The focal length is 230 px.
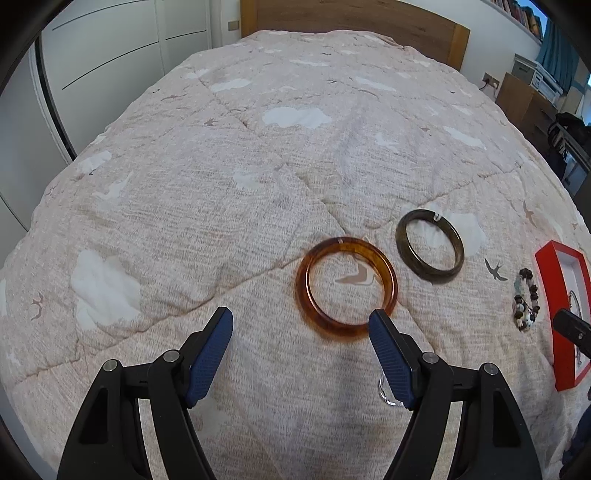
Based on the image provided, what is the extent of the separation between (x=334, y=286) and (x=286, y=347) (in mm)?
54

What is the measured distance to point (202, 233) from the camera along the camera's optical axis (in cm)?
17.4

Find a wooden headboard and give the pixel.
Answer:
[351,14]

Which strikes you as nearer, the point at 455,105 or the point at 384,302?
the point at 384,302

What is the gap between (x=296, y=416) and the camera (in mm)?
122

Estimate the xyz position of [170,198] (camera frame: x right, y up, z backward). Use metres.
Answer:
(-0.127, 0.053, -0.193)

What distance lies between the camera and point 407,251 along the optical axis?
0.177 meters

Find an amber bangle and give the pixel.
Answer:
(345, 244)

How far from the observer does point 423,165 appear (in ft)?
0.826

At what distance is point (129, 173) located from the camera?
8.58 inches

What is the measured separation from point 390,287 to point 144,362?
193mm

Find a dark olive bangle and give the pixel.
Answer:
(406, 254)

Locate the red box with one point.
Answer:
[545, 273]

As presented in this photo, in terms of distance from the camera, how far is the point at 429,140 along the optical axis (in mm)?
304

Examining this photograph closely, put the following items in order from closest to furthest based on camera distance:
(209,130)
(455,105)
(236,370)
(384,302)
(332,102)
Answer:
(236,370)
(384,302)
(209,130)
(332,102)
(455,105)

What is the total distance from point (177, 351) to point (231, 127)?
0.303 metres

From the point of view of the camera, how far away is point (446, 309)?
15.7cm

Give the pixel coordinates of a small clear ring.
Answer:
(383,391)

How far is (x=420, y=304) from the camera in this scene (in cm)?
15.9

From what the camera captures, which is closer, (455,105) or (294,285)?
(294,285)

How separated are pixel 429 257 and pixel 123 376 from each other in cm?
22.4

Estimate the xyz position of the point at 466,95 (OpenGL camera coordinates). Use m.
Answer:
(0.719, 0.676, -0.608)
